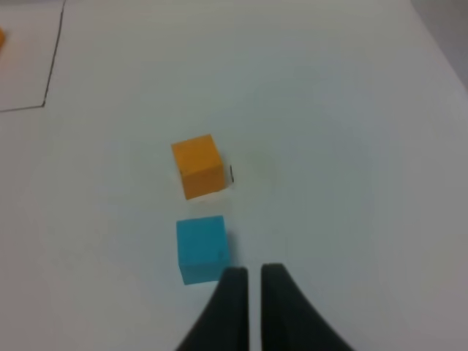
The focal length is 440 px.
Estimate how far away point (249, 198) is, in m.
0.424
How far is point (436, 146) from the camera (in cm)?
46.0
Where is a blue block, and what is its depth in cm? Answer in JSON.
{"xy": [202, 238], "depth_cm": 35.7}
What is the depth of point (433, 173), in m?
0.438
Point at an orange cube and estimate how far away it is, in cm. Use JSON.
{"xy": [197, 156], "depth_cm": 40.6}
